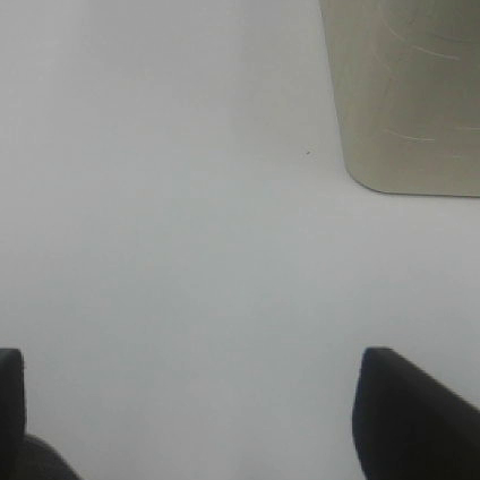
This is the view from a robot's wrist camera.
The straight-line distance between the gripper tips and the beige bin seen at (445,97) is 294 mm.
